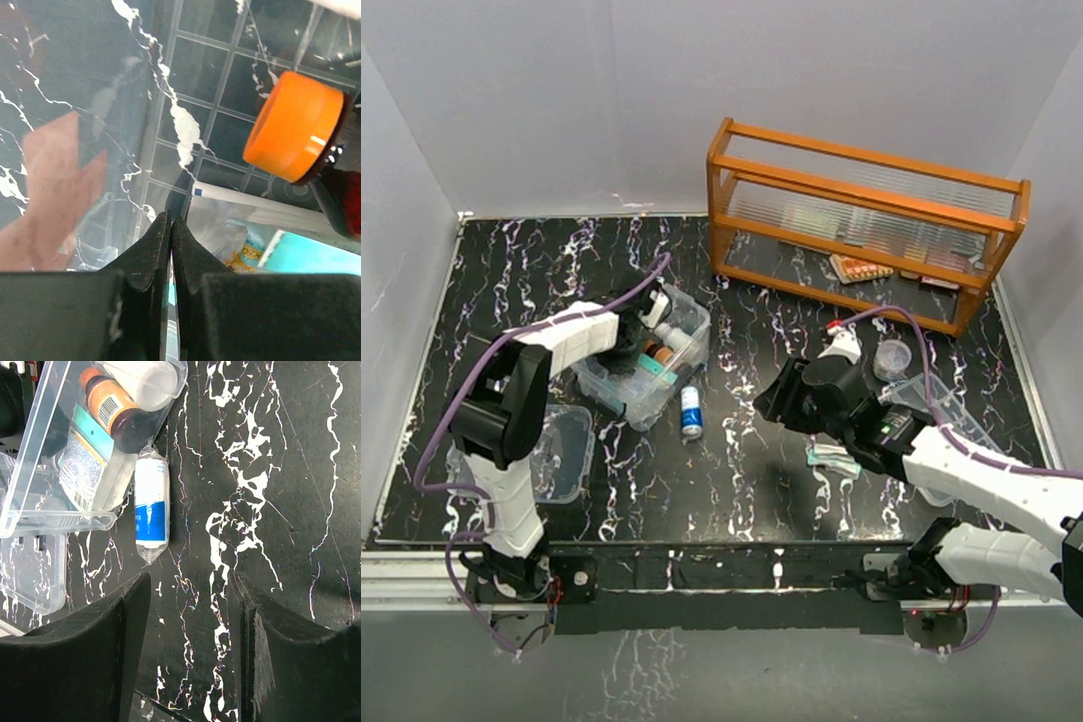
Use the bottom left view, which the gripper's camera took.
### How much does the blue-white tube seen at (151, 504) measure along its longest side?
A. 207 mm
B. 290 mm
C. 147 mm
D. 105 mm
D

### What's the depth of the blue-white tube seen at (151, 504) in this frame?
A. 510 mm
B. 274 mm
C. 148 mm
B

### how wide the blue-white tube seen at (151, 504) is?
A. 64 mm
B. 126 mm
C. 17 mm
D. 33 mm
D

